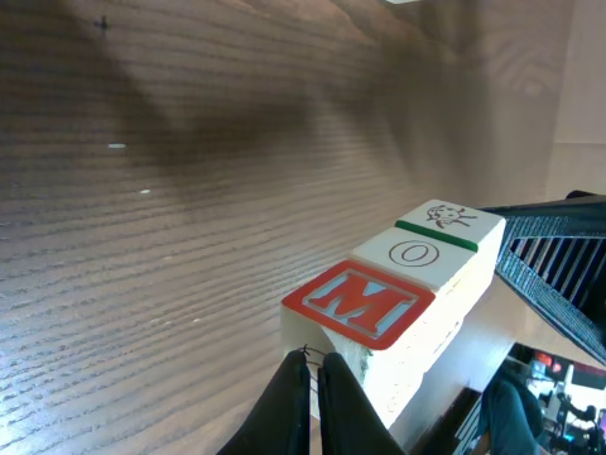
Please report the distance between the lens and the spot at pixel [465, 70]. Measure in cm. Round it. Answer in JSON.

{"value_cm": 35}

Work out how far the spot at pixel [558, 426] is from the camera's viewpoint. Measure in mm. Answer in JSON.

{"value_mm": 2177}

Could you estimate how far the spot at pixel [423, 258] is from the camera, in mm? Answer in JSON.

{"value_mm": 122}

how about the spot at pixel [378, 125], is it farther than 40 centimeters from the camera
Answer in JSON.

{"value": false}

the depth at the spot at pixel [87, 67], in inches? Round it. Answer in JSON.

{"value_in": 5}

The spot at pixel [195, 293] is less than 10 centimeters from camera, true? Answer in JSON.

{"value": false}

